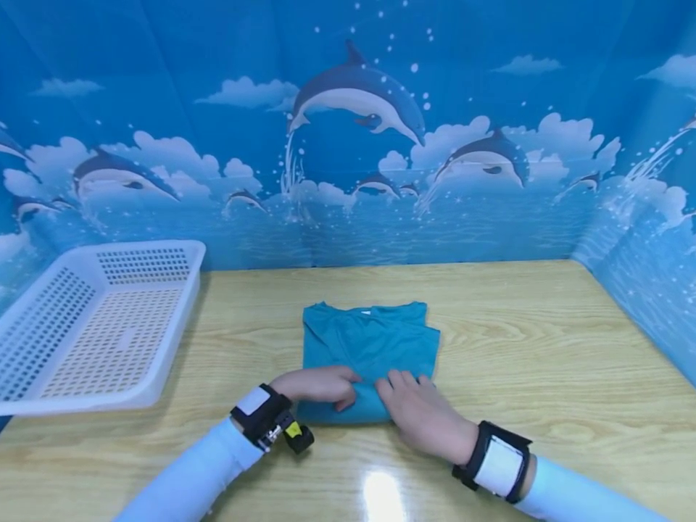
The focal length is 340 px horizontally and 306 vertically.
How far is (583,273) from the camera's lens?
2.382 feet

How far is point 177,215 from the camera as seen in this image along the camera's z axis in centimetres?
61.6

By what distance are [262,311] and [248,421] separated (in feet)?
0.922

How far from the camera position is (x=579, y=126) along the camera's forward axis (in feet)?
1.663

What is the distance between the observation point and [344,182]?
56.2 cm

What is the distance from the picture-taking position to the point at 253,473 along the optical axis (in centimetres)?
42.9

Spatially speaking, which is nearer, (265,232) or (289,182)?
(289,182)

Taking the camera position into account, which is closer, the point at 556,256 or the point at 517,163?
the point at 517,163

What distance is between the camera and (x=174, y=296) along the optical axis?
67.0cm

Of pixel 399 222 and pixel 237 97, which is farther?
pixel 399 222

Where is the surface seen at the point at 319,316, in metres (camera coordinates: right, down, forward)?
(-0.050, 0.109, 0.607)

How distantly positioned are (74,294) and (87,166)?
26.8 centimetres

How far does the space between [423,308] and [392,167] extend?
11.08 inches

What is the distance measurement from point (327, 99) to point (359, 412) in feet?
1.513

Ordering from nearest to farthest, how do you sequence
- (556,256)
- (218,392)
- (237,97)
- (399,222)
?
(237,97) → (218,392) → (399,222) → (556,256)

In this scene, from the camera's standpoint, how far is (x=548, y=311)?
0.641 meters

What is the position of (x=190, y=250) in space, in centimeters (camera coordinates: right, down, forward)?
(-30.9, -2.2, 67.1)

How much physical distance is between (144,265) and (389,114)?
555mm

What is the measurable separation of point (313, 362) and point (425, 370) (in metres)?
0.173

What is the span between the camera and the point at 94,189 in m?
0.557

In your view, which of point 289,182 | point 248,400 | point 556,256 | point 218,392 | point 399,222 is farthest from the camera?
point 556,256

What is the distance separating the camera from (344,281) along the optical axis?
70.5cm

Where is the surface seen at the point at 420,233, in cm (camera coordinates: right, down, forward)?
(14.0, -6.0, 66.9)
